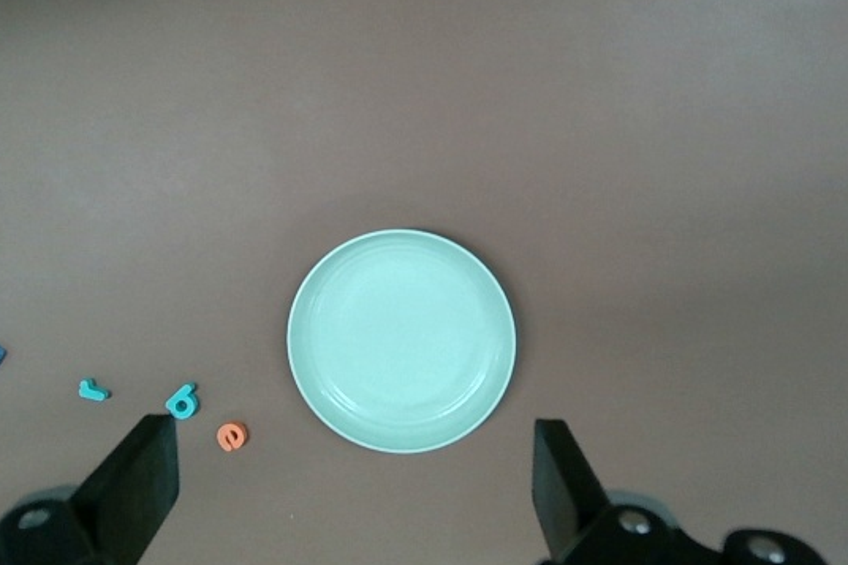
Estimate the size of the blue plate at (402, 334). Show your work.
Real size ≈ 19.8 cm
Opposite edges: (288, 341), (514, 341)
Size in pixels = 514 − 288 = 226 px
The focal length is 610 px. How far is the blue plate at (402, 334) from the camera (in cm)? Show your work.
Depth = focal length × real size / size in pixels = 610 × 19.8 / 226 = 53.4 cm
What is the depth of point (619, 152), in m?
0.528
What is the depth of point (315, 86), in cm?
54.3
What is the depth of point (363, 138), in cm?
54.3
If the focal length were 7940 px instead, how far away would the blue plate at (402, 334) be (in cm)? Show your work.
Depth = focal length × real size / size in pixels = 7940 × 19.8 / 226 = 695.6 cm
